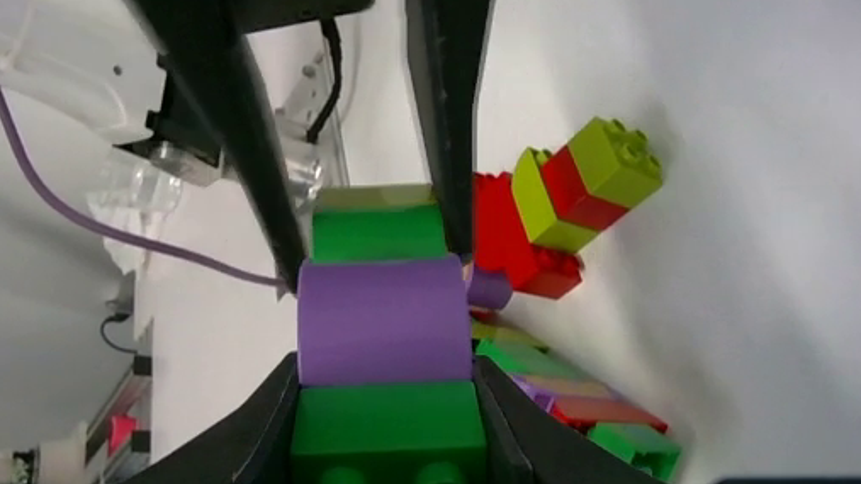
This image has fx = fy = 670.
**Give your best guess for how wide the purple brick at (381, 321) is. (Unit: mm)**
31 mm

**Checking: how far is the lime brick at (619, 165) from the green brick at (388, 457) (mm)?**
219 mm

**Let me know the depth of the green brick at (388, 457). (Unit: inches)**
4.1 in

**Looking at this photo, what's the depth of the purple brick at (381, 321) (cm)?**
12.2 cm

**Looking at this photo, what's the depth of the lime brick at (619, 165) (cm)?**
28.6 cm

